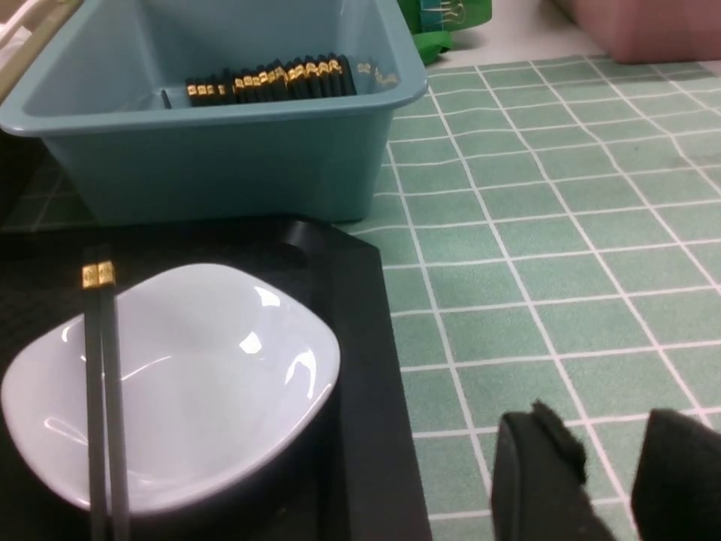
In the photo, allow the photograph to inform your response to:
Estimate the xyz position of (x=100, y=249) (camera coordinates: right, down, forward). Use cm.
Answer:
(-15.1, -1.2, 39.1)

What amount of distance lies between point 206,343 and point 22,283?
136mm

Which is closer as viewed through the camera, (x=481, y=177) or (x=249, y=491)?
(x=249, y=491)

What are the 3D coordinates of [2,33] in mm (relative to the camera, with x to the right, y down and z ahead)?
(-258, -171, 489)

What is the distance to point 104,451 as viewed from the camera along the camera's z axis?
0.257 meters

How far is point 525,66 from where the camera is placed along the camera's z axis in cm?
62.4

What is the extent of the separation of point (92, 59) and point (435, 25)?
1.043 feet

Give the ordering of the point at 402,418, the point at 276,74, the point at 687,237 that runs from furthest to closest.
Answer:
1. the point at 276,74
2. the point at 687,237
3. the point at 402,418

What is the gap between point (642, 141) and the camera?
498mm

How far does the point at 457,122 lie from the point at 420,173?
0.086 metres

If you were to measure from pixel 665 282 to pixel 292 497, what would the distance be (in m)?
0.231

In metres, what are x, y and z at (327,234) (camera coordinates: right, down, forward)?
(-0.018, -0.021, 0.384)

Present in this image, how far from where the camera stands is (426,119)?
545mm

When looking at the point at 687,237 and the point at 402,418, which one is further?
the point at 687,237

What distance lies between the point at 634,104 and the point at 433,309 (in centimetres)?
29.8

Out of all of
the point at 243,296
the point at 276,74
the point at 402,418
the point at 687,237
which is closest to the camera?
the point at 402,418

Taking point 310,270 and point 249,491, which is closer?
point 249,491

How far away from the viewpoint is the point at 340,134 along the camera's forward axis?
1.215 ft

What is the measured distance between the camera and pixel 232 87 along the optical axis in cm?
57.3

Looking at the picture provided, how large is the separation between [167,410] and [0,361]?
103 mm

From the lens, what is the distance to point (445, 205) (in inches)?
17.38

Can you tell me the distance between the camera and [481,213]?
43.3 cm

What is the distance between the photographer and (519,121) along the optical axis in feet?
1.755
